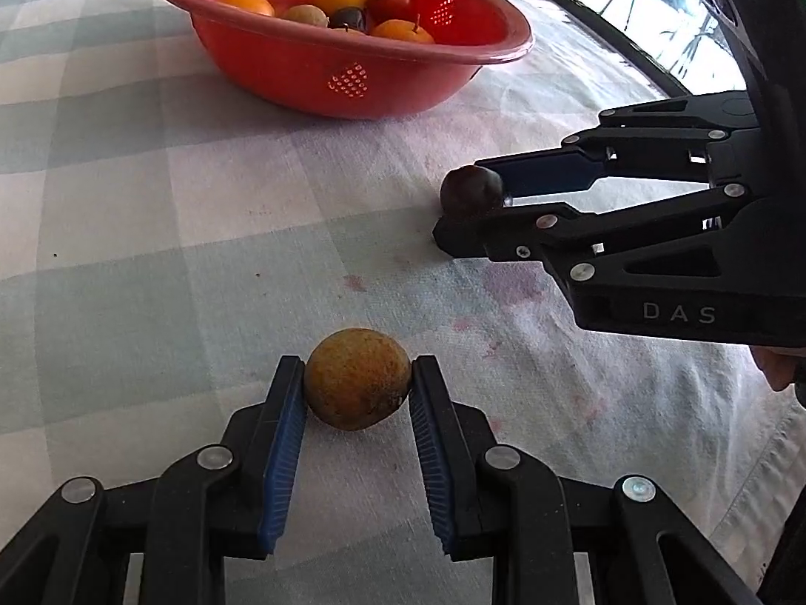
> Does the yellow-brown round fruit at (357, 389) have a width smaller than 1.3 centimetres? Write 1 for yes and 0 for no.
0
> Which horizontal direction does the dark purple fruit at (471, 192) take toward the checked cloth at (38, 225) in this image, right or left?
Left.
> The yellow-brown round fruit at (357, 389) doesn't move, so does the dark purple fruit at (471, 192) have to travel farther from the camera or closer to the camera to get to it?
Closer.
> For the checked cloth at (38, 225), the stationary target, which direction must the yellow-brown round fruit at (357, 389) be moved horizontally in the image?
Left.
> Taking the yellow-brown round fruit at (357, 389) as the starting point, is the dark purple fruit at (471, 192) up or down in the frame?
Up.
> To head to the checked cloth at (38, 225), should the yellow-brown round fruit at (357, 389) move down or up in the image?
Up.
